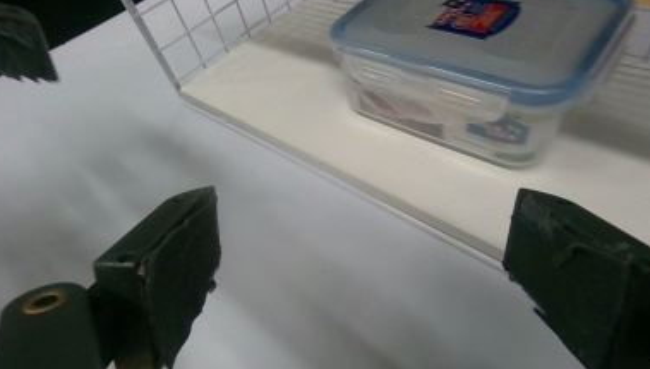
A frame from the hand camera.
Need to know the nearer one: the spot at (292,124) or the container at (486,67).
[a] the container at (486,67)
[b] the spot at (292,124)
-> a
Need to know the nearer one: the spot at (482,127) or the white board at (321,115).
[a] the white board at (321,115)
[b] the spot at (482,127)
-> b
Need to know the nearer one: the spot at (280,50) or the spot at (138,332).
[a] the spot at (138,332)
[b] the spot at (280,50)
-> a
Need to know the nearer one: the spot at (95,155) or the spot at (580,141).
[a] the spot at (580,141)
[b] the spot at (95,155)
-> a
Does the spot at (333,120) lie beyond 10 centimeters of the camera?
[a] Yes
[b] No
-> a
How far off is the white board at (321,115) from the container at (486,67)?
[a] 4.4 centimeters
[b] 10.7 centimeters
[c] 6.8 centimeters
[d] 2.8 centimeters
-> b
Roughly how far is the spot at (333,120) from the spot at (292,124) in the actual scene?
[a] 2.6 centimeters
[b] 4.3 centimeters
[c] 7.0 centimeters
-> a
